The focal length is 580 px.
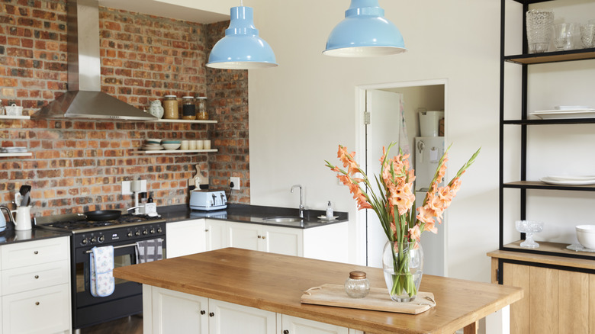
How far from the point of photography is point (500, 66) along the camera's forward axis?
12.5 ft

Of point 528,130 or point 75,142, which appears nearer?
point 528,130

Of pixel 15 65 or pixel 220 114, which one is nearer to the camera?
pixel 15 65

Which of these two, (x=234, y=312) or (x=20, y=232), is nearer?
(x=234, y=312)

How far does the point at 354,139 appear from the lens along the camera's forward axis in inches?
199

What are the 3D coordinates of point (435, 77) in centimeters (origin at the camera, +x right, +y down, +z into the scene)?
(108, -70, 454)

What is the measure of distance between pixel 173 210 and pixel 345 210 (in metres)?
1.82

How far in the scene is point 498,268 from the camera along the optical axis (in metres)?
3.81

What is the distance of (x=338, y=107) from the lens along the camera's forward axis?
5160 mm

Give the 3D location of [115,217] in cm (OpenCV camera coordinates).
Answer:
(-155, 43, 492)

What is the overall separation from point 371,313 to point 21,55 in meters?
3.82

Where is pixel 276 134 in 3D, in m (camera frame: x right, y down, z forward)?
(-0.20, -0.32, 5.64)

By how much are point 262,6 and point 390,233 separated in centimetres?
393

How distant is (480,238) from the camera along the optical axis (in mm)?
4336

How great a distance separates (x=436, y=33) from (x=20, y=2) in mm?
3348

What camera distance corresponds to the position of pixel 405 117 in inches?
227

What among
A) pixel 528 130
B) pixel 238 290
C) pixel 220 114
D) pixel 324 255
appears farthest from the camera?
pixel 220 114

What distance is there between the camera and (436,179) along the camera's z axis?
2.21 meters

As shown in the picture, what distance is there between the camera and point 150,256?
16.0ft

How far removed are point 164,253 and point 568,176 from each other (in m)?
3.26

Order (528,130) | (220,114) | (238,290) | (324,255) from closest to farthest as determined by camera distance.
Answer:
(238,290), (528,130), (324,255), (220,114)

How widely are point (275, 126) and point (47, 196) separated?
214 cm

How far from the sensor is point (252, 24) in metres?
2.93
